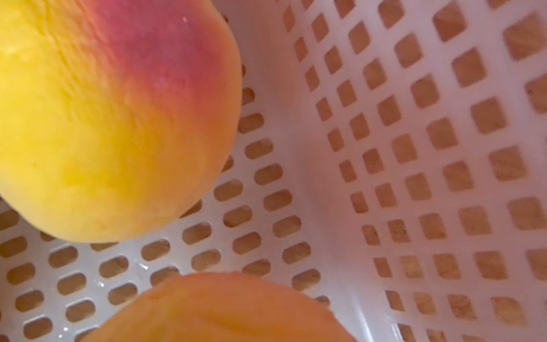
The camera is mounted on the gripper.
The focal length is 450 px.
the surface at 59,28 depth: 97 mm
the surface at 67,62 depth estimate: 98 mm
the surface at 126,55 camera distance: 103 mm
estimated 3D distance, the surface at 126,55 to the surface at 90,106: 14 mm
the surface at 101,8 depth (from camera): 100 mm
real distance the surface at 59,28 to the surface at 67,62: 7 mm
